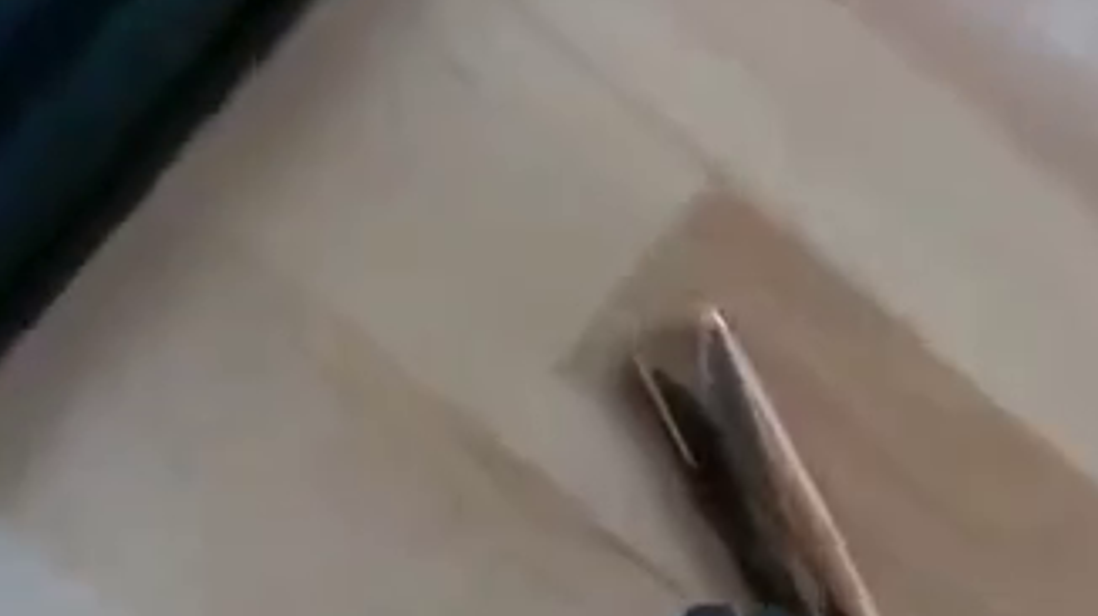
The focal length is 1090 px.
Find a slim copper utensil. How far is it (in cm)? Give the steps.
Location: (735, 449)
Endpoints: (722, 540), (817, 489)
Apparent size = √((817 - 722)² + (540 - 489)²) = 108 px
Actual size ≈ 1.5 cm
Depth = focal length · actual size / apparent size = 1090 · 1.5 / 108 = 15.1 cm
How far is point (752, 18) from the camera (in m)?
0.151
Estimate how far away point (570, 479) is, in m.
0.145
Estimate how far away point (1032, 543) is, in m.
0.151
